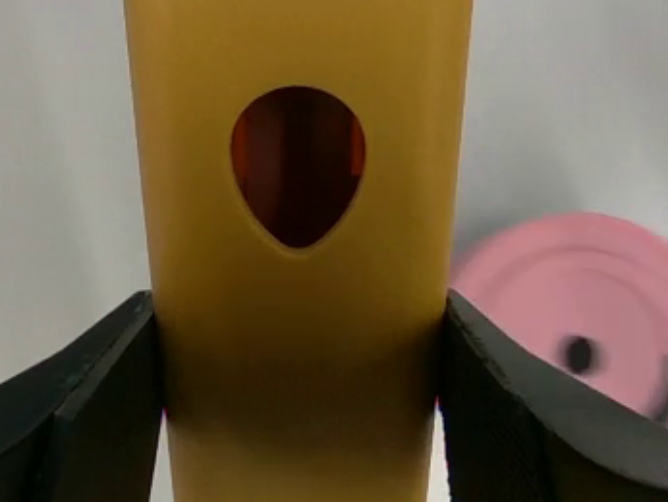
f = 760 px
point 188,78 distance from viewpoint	10.6cm
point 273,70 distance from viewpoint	10.5cm
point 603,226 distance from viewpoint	33.0cm
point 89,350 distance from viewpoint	10.7cm
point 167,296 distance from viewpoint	12.3cm
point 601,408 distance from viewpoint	9.0cm
